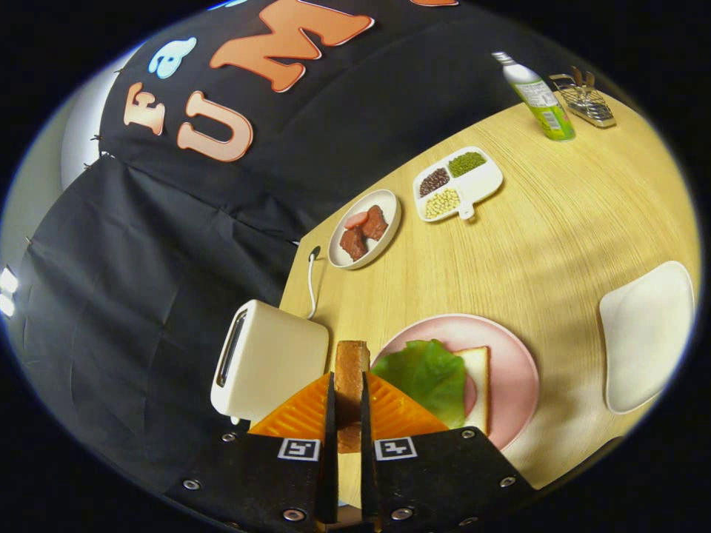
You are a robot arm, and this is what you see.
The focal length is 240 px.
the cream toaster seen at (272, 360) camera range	12.0 inches
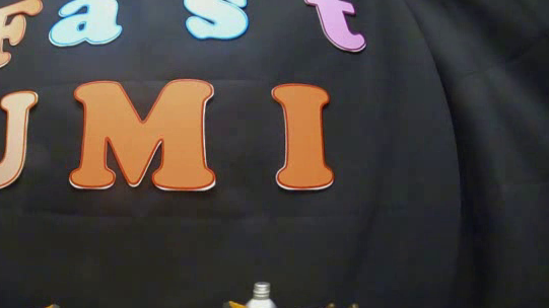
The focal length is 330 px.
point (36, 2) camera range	32.5 inches
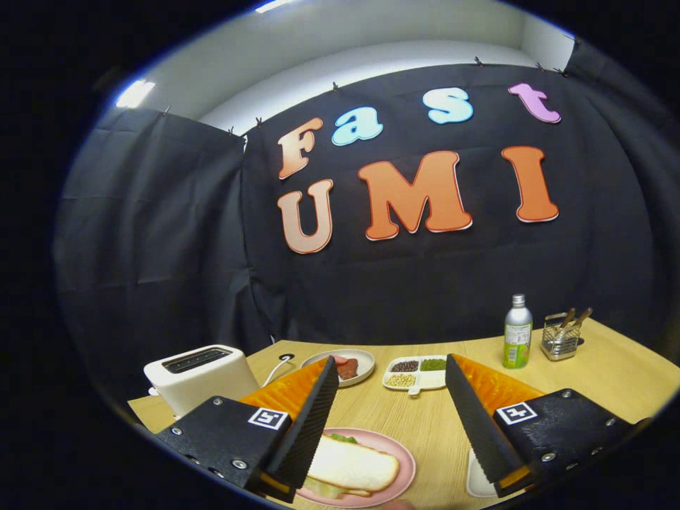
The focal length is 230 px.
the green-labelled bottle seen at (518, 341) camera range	12.4 inches
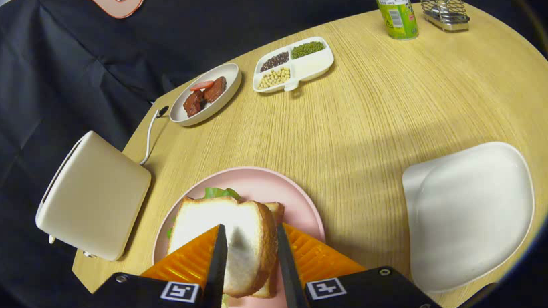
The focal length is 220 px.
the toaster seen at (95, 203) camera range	9.6 inches
